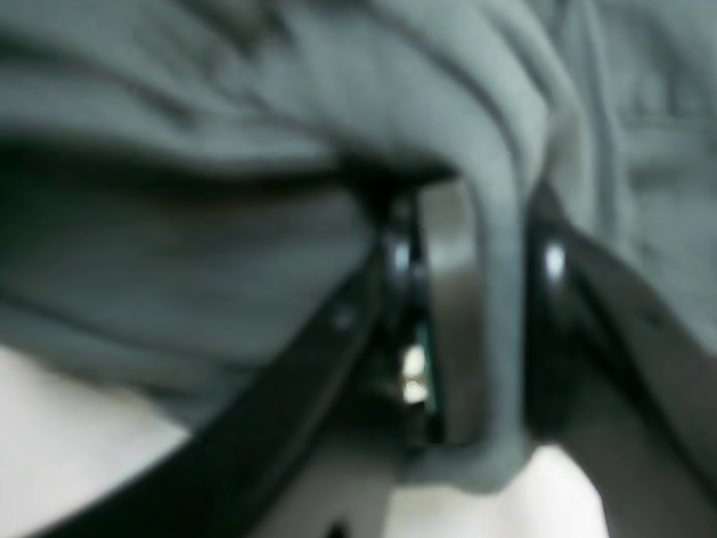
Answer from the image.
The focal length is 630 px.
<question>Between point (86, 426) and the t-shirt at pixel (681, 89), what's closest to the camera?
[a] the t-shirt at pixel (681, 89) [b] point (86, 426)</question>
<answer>a</answer>
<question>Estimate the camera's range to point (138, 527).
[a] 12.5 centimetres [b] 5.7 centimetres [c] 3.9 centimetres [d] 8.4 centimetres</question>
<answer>b</answer>
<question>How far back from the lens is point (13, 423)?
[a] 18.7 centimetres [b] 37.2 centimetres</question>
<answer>a</answer>
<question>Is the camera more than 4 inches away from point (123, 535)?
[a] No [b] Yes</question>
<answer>a</answer>
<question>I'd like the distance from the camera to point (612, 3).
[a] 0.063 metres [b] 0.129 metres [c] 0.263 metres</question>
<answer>b</answer>
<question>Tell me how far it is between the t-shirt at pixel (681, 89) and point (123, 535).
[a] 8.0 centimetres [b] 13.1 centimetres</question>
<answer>b</answer>
